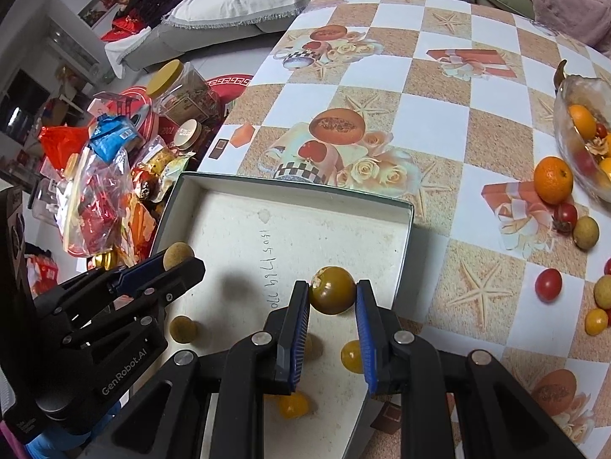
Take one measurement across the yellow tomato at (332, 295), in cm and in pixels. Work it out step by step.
True size: about 2.3 cm
Edge pixels: (332, 265), (332, 315)
Apparent size = 315 - 265 = 50 px
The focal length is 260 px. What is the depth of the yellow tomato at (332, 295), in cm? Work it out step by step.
Distance = focal length * true size / apparent size = 260 * 2.3 / 50 = 12.0 cm
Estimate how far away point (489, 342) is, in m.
0.141
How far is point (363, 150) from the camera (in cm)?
21.1
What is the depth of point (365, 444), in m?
0.139
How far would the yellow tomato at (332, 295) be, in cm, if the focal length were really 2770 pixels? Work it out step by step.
Distance = focal length * true size / apparent size = 2770 * 2.3 / 50 = 127.4 cm
